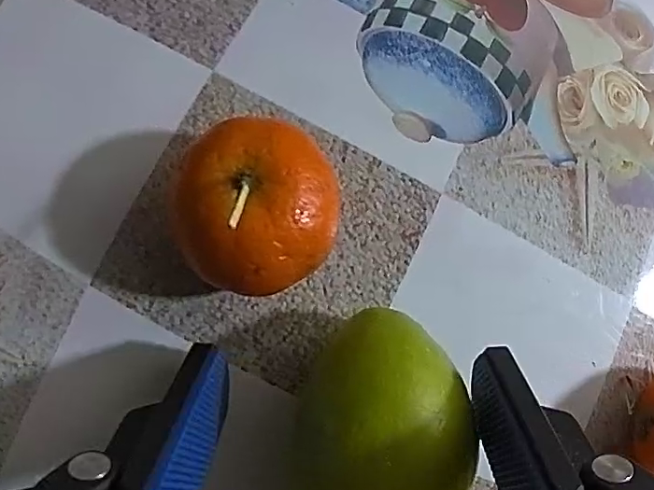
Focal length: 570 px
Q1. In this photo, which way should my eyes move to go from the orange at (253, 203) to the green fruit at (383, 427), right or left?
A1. right

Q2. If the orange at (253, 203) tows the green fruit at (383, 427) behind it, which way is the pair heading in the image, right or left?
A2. left

